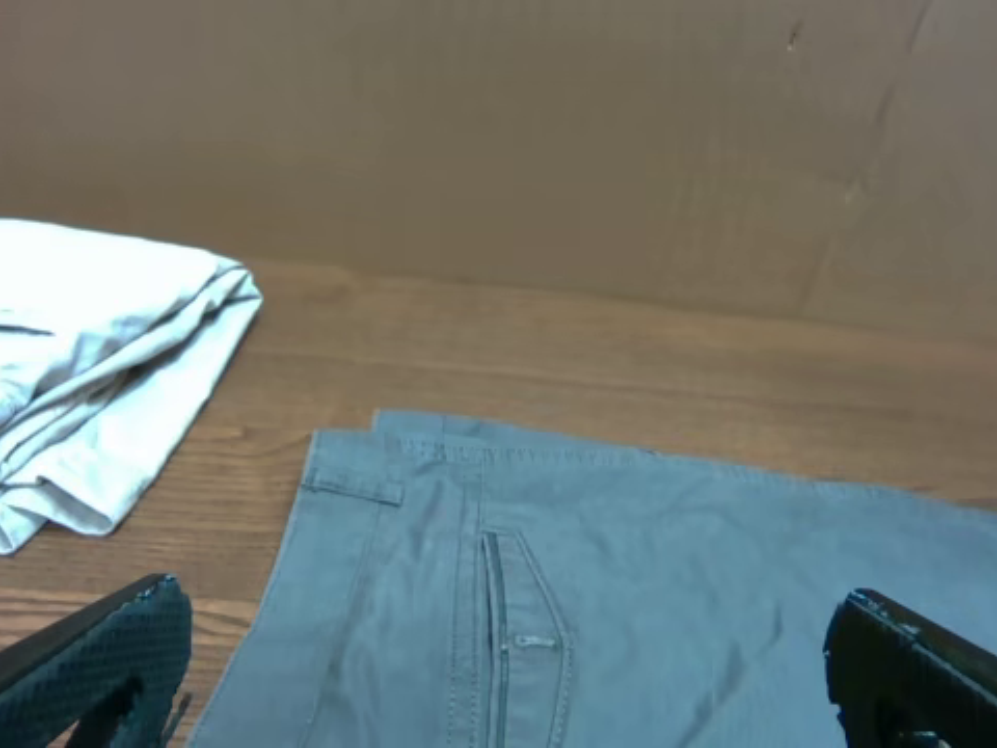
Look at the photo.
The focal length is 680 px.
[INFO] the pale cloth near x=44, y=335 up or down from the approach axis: down
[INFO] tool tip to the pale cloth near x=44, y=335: 0.36 m
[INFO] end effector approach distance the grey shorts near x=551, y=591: 0.17 m
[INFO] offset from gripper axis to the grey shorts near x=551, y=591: 0.02 m right and 0.16 m down
